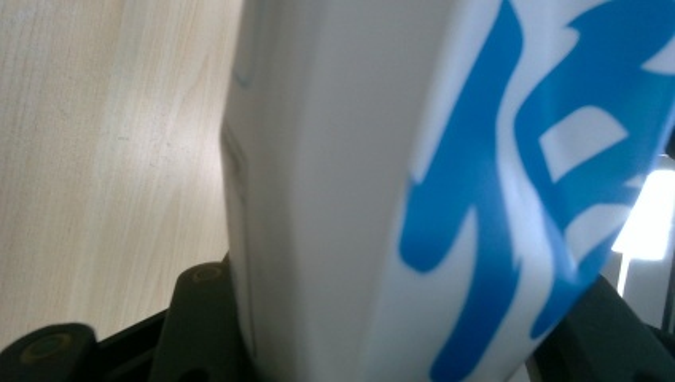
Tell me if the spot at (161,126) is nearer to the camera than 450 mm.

yes

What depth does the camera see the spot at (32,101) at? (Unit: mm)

117

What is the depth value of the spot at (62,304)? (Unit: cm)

13.8

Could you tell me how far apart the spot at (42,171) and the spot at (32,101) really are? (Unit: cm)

2.4

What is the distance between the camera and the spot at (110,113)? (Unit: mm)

151

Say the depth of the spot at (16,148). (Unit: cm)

11.4

